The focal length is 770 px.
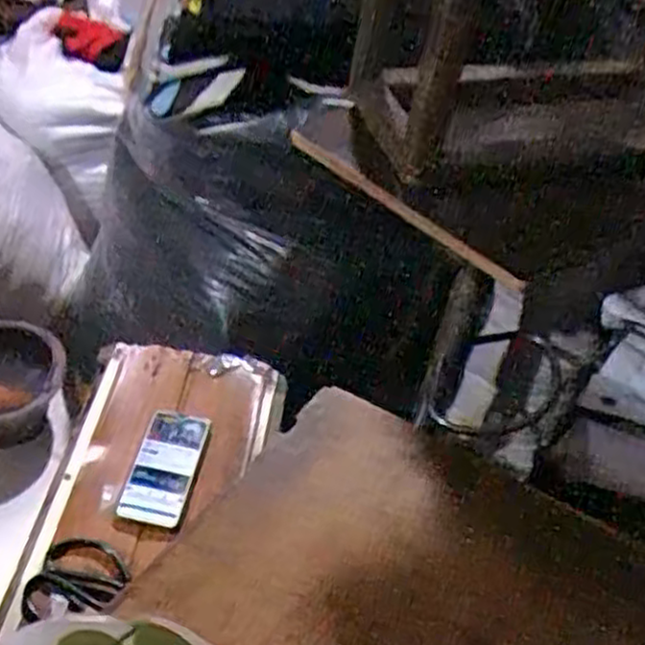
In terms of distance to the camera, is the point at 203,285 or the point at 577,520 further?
the point at 203,285

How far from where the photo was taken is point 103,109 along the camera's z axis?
1.70 metres

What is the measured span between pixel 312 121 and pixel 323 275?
24.2 centimetres

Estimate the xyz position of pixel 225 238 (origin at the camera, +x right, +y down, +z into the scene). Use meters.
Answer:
(-0.158, -0.131, 1.249)

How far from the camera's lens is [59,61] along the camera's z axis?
72.13 inches

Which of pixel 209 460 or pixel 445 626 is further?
pixel 209 460

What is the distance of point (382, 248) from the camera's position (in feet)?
3.69

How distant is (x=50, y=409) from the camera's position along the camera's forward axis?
1552 mm

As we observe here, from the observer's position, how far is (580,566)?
606 mm

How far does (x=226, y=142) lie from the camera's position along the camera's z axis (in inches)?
45.72

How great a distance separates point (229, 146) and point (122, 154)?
317 millimetres

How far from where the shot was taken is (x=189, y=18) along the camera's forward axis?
3.830ft

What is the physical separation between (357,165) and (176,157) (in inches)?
13.57

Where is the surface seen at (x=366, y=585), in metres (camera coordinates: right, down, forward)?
(0.034, 0.208, 0.592)

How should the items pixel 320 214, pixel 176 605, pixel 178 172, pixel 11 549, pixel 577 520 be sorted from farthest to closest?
pixel 11 549 > pixel 178 172 > pixel 320 214 > pixel 577 520 > pixel 176 605

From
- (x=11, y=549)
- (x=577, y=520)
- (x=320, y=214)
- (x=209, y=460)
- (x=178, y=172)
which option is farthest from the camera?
(x=11, y=549)

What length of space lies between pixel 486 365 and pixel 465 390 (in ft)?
0.35

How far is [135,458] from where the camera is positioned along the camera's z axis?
87.9cm

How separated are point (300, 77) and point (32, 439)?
2.973 ft

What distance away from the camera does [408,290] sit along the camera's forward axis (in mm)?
1178

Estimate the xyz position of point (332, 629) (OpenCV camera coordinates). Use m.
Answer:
(0.008, 0.234, 0.567)

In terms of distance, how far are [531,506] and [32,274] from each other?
1217 millimetres

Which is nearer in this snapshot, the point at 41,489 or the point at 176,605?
the point at 176,605
